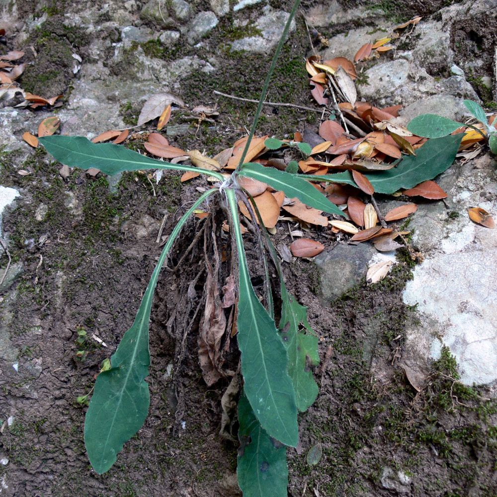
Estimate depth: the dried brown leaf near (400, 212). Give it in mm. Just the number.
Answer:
352
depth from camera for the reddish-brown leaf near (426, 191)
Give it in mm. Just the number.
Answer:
351
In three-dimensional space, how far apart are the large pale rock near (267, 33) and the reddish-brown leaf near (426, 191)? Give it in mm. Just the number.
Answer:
218
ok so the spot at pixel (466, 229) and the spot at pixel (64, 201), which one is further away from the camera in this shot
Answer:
spot at pixel (64, 201)
